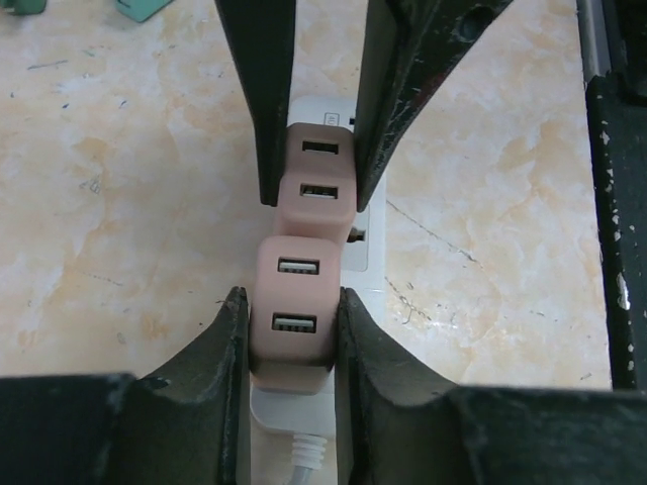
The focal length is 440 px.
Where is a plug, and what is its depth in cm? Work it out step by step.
Position in the image: (297, 282)
Endpoints: (288, 391), (300, 237)
Size in pixels = sqrt((300 - 288)^2 + (391 - 237)^2) = 154 px
Physical size: about 4.8 cm
Distance = focal length * physical size / size in pixels = 440 * 4.8 / 154 = 13.7 cm
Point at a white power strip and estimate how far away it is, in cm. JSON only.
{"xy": [288, 413], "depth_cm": 16.0}
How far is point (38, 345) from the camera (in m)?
0.197
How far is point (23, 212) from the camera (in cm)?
22.7
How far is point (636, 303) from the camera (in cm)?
20.6
